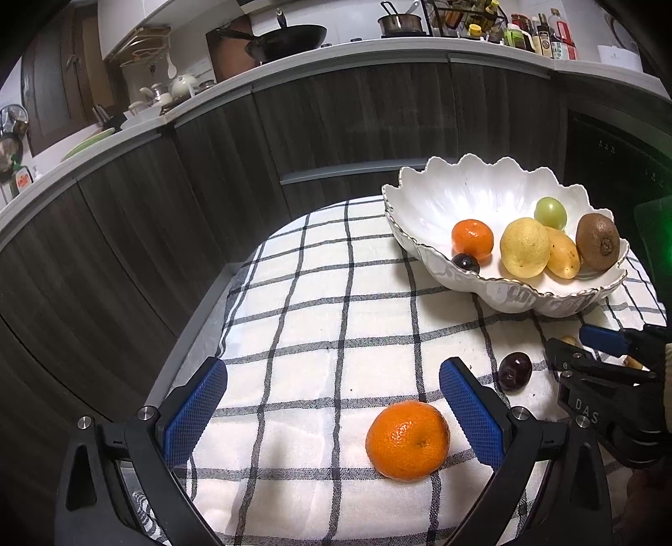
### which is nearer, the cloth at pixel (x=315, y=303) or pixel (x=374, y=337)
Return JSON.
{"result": "pixel (x=374, y=337)"}

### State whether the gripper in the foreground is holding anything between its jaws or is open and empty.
open and empty

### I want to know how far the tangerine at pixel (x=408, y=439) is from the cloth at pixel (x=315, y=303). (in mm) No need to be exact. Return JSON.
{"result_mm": 163}

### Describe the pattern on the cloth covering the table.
dark checked lines on white

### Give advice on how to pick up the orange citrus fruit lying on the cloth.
Grip it gently around its sides with even pressure so that it doesn't roll away or get squashed.

